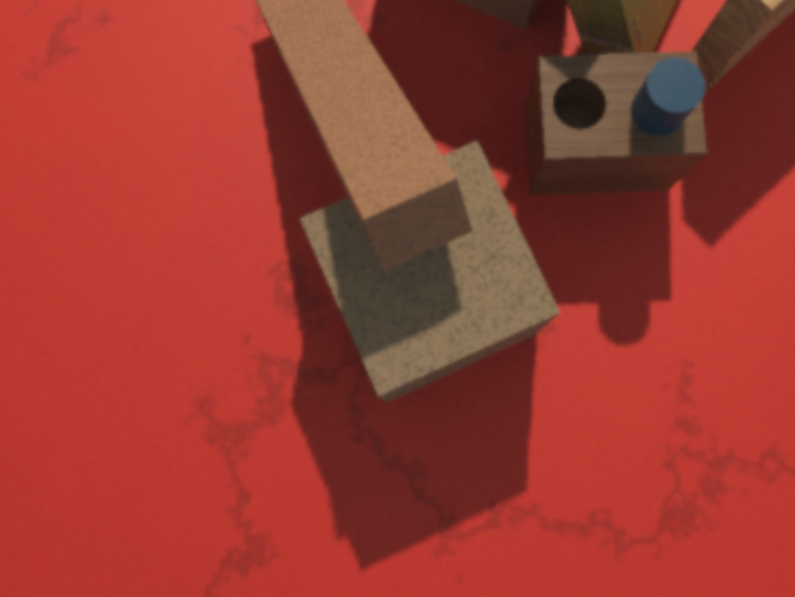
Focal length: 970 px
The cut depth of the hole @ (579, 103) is 3.0 cm.
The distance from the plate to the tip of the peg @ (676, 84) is 3.8 cm.
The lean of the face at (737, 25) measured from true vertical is 0°.
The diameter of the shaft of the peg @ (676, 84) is 2.8 cm.
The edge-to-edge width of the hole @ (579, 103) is 2.8 cm.
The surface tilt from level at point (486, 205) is 0°.
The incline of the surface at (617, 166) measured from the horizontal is 89°.
